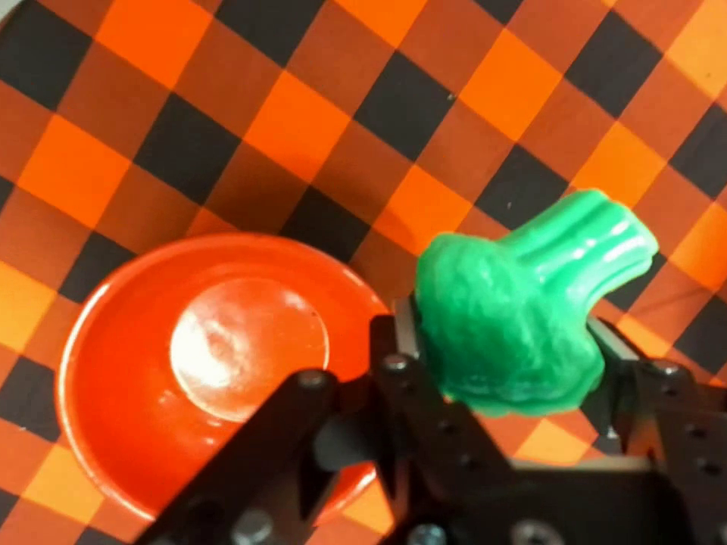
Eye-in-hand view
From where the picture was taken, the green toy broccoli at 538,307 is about 5 inches away.
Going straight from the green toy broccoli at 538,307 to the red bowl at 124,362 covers 9 inches.
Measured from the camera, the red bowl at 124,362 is 11 inches away.
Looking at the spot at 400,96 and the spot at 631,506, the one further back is the spot at 400,96.
